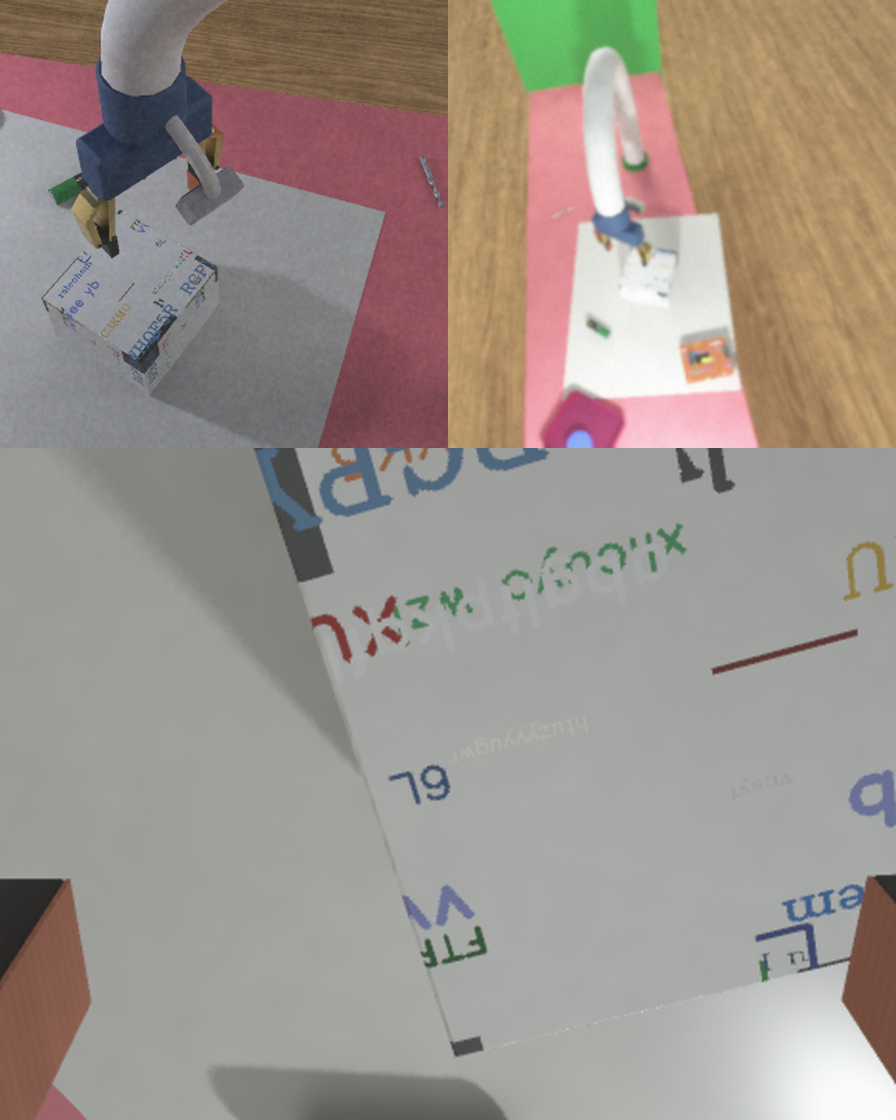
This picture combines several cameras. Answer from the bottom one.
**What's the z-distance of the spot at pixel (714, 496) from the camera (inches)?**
5.8

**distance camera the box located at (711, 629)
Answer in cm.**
15.7

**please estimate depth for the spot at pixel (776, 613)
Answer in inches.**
6.2

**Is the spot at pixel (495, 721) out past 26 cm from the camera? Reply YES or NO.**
NO

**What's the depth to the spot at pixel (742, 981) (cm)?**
18.8

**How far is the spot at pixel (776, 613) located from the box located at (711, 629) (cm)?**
1.1

